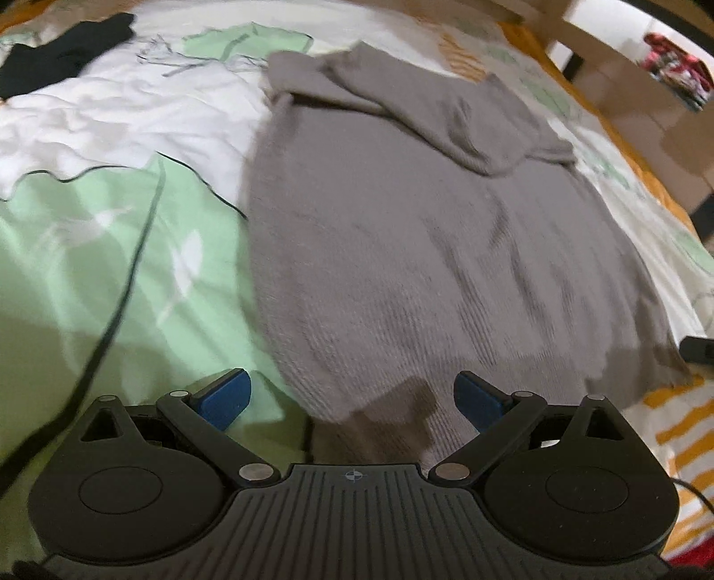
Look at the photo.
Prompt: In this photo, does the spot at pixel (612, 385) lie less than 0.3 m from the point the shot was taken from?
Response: yes

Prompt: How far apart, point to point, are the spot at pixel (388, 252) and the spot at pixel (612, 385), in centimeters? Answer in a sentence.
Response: The estimated distance from the spot at pixel (612, 385) to the spot at pixel (388, 252) is 21 cm.

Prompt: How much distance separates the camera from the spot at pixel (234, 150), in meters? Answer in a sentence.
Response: Measured from the camera, the spot at pixel (234, 150) is 0.23 m away.

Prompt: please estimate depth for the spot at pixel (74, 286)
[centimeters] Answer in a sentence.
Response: The spot at pixel (74, 286) has a depth from the camera of 11 cm.

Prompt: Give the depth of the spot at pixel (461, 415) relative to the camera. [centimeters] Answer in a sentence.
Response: From where the picture was taken, the spot at pixel (461, 415) is about 15 cm away.

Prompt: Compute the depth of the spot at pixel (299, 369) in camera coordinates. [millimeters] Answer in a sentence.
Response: The distance between the lens and the spot at pixel (299, 369) is 137 mm.

